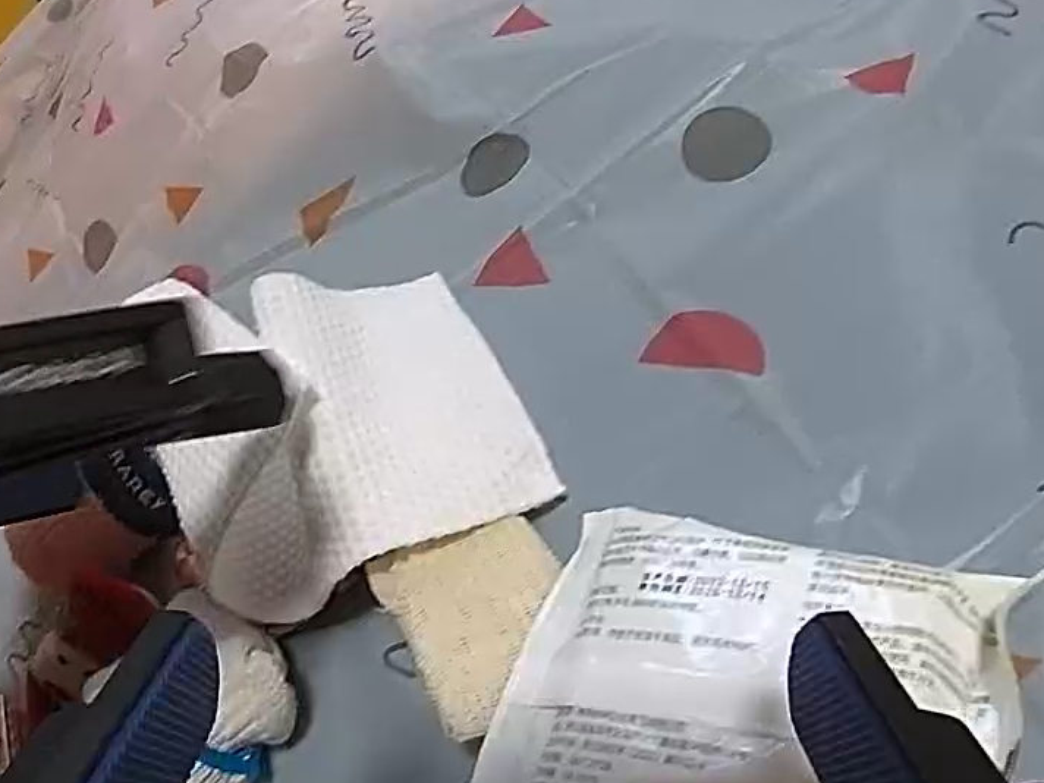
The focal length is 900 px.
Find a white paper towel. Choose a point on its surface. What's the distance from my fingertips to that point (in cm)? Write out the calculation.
Where the fingertips would meet: pixel (506, 619), depth ≈ 12.9 cm
White paper towel: pixel (411, 443), depth ≈ 24.6 cm
Ahead = object depth - fingertip depth = 24.6 - 12.9 = 11.7 cm
Right of the fingertips ≈ -2.5 cm
Down from the fingertips ≈ -1.7 cm
Total distance = √(ahead² + right² + down²) = √(11.7² + (-2.5)² + (-1.7)²) = 12.1 cm
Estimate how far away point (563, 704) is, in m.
0.186
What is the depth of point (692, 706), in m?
0.167
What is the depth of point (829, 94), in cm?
28.4
